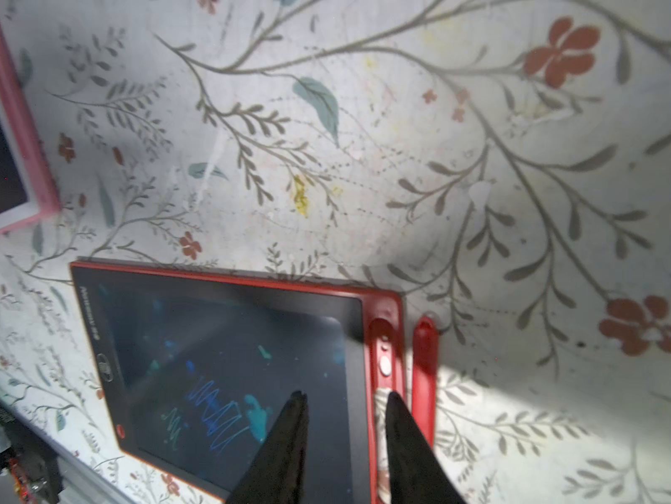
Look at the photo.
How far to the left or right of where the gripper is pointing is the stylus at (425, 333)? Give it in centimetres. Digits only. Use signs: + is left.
-2.8
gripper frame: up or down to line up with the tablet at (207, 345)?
down
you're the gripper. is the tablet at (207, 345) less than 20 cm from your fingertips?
yes
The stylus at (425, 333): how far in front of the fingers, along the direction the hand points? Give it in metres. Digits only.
0.018
